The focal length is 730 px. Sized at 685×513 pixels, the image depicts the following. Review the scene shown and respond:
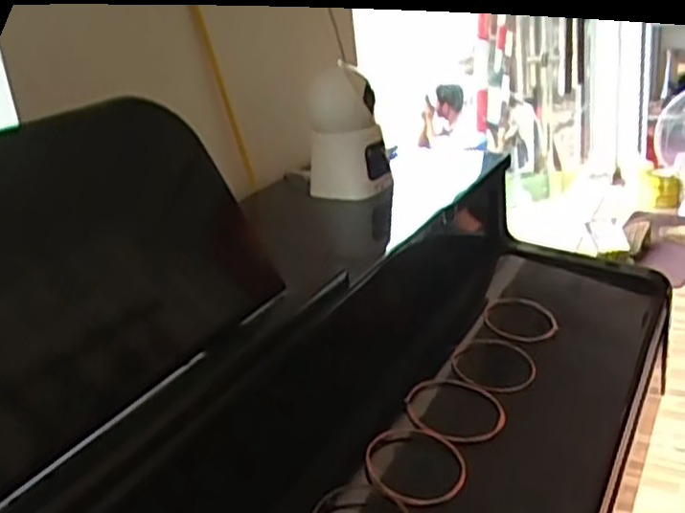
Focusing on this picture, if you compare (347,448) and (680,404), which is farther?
(680,404)

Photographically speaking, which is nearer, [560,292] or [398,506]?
[398,506]

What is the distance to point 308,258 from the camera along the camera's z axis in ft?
2.636

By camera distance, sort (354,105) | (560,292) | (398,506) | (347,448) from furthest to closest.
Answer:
(560,292) → (354,105) → (347,448) → (398,506)

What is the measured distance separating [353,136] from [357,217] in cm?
8.3

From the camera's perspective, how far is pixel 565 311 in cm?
79.7

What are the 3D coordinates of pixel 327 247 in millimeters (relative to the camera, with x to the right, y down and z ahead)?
(-16, -10, 782)

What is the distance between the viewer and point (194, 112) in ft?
2.545

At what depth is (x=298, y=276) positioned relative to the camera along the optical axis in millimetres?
820

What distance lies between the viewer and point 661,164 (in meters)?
2.552

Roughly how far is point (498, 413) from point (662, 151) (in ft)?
7.118

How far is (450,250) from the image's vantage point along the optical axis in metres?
0.838

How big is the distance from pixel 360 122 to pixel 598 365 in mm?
384

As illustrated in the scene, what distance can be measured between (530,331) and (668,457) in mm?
1023

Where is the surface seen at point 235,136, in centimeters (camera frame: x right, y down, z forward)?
(-11.4, -12.8, 77.4)

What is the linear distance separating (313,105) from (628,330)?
415 millimetres

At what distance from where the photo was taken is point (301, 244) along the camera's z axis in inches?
31.48

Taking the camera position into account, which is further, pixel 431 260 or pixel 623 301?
pixel 431 260

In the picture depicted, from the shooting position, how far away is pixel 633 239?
228.0 cm

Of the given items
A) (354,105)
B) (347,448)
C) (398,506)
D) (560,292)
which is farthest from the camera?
(560,292)

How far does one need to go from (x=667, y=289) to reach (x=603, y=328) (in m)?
0.081

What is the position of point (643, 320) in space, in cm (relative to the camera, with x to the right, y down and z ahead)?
(31.9, 6.7, 77.0)

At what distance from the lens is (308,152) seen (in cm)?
76.0
